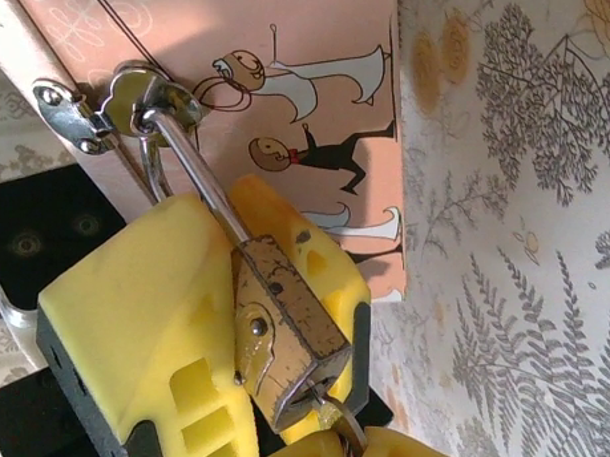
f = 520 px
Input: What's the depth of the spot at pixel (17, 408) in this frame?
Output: Roughly 135 mm
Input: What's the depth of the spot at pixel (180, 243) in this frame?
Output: Roughly 90 mm
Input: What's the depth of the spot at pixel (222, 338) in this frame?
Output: Roughly 92 mm
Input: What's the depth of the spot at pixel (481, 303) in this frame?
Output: Roughly 228 mm
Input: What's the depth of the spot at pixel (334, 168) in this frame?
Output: Roughly 133 mm
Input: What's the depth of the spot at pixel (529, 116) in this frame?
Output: Roughly 165 mm
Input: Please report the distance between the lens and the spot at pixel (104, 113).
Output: Roughly 123 mm
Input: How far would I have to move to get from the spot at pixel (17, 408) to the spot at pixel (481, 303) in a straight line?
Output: Roughly 180 mm
